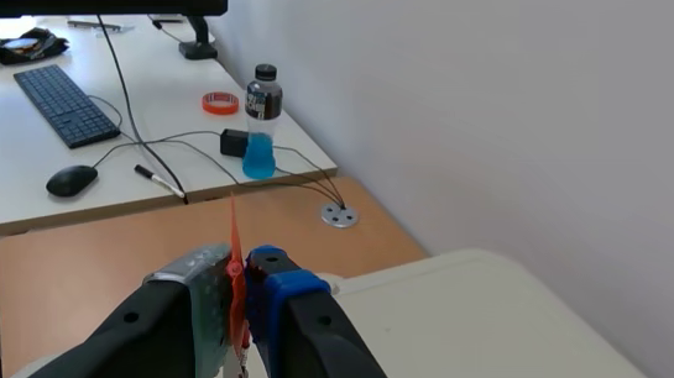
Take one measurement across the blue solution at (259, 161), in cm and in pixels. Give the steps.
Physical span ≈ 9.1 cm
Opposite edges: (259, 134), (259, 178)
Span in the image = 178 - 134 = 44 px
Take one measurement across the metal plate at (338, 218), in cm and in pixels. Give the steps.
Physical span ≈ 7.5 cm
Opposite edges: (321, 211), (358, 221)
Span in the image = √((358 - 321)² + (221 - 211)²) = 38 px
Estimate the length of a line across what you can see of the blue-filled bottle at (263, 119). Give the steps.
Physical span ≈ 23.0 cm
Opposite edges: (260, 178), (266, 65)
Span in the image = √((266 - 260)² + (178 - 65)²) = 113 px
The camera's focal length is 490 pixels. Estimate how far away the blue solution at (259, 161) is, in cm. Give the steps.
Depth = focal length · physical span / span in the image = 490 · 9.1 / 44 = 101.3 cm
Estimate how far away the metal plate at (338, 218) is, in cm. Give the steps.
Depth = focal length · physical span / span in the image = 490 · 7.5 / 38 = 96.7 cm
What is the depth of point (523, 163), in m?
0.671
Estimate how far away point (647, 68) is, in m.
0.507
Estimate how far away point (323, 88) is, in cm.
110.0
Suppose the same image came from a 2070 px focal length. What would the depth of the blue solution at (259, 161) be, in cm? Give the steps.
Depth = focal length · physical span / span in the image = 2070 · 9.1 / 44 = 428.1 cm
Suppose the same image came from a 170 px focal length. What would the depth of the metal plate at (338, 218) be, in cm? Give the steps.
Depth = focal length · physical span / span in the image = 170 · 7.5 / 38 = 33.6 cm
